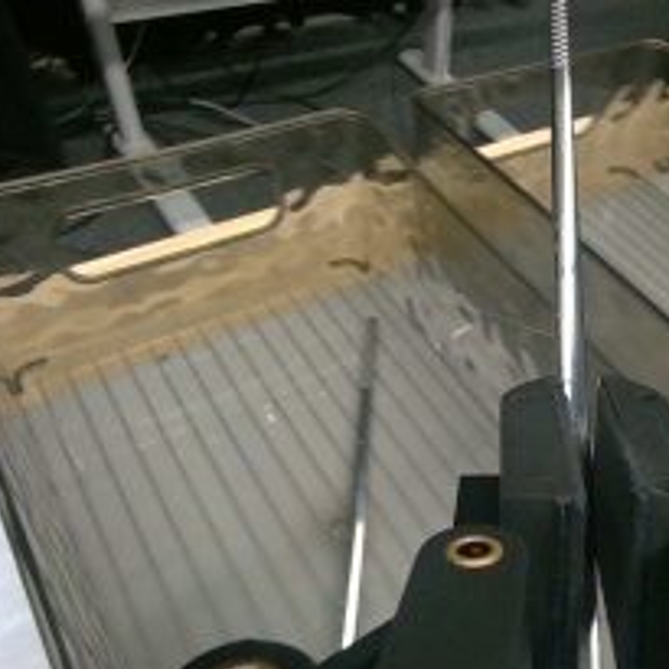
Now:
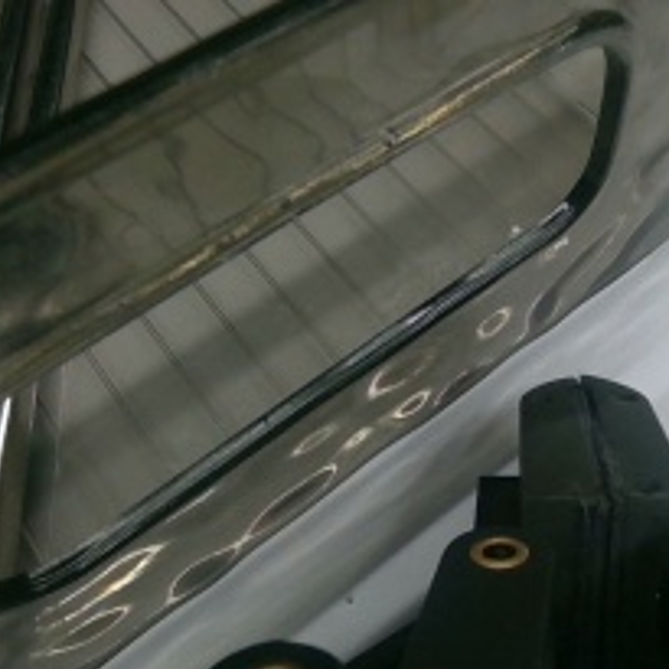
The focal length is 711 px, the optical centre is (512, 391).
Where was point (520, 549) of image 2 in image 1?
on the gripper
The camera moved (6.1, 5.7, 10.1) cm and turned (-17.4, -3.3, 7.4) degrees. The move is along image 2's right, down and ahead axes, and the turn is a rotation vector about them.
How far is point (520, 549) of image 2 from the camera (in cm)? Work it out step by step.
Match in image 1: it moves with the camera, so can't triangulate
Depth ≈ 6.6 cm
